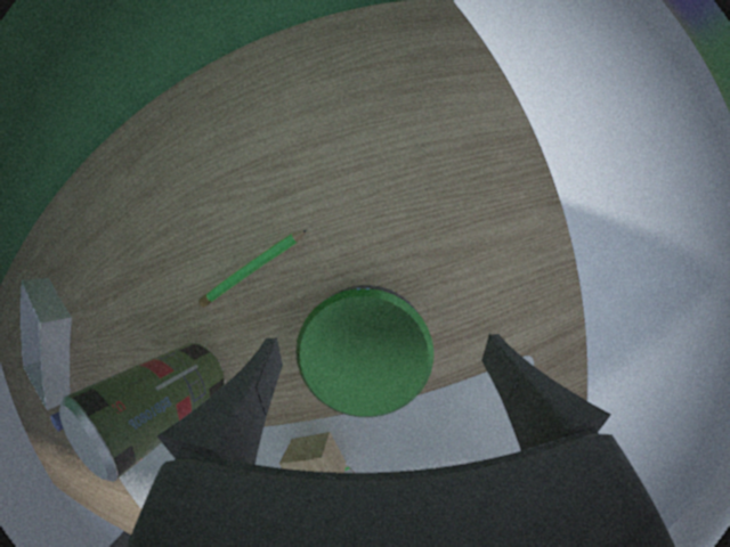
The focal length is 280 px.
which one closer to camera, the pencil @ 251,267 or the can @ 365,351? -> Of the pencil @ 251,267 and the can @ 365,351, the lower depth value goes to the can.
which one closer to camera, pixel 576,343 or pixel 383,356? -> Of pixel 576,343 and pixel 383,356, the lower depth value goes to pixel 383,356.
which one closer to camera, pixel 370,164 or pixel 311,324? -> Of pixel 370,164 and pixel 311,324, the lower depth value goes to pixel 311,324.
